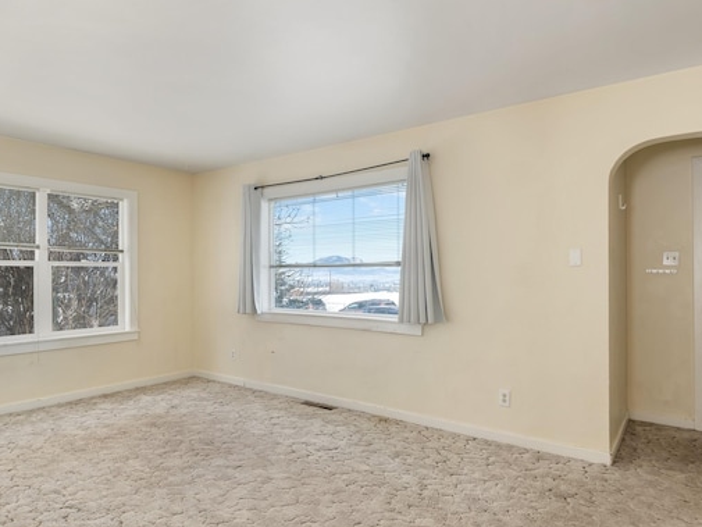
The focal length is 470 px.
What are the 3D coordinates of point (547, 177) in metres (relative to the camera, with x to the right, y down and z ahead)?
(1.37, -0.60, 3.22)

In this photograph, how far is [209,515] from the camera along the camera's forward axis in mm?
2467

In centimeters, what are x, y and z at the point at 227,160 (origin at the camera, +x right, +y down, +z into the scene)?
(-132, -110, 512)

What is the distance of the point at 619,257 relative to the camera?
3.49 m

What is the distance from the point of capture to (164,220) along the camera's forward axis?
5.54 meters

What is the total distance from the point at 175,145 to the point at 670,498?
4614 millimetres

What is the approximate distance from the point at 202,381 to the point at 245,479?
2791mm

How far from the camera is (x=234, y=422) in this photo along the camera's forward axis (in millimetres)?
3973

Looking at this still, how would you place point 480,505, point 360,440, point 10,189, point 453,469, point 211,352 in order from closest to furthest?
1. point 480,505
2. point 453,469
3. point 360,440
4. point 10,189
5. point 211,352

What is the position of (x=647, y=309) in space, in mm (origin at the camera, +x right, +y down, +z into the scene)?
(2480, 385, 3784)

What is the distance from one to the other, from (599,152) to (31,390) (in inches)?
204

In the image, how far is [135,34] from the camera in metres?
2.42

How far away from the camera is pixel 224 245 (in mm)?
5453

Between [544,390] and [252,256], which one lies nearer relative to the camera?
[544,390]

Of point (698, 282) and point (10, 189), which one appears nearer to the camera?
point (698, 282)

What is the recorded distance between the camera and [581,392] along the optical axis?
3057 millimetres

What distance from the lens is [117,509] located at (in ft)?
8.35

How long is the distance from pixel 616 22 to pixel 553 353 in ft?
6.67

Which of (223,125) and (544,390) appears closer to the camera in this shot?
(544,390)

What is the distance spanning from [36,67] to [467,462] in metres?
3.56

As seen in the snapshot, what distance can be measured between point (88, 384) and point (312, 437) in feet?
8.79

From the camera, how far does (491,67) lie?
2.74 m

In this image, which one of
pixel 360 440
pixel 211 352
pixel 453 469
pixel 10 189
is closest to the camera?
pixel 453 469
